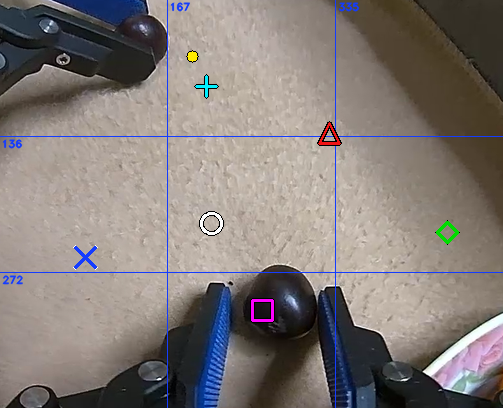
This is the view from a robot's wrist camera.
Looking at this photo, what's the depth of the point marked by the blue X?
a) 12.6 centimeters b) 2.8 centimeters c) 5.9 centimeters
a

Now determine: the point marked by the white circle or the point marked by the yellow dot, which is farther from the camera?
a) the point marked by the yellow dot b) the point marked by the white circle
a

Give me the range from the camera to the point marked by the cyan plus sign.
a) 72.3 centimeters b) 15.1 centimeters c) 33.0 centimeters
b

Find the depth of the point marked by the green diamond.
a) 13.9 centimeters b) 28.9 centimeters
a

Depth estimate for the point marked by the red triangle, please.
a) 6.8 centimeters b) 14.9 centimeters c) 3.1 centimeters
b

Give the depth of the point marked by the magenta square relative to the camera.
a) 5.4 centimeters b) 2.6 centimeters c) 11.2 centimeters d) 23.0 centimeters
c

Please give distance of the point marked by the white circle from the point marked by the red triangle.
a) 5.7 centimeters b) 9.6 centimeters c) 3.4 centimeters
a

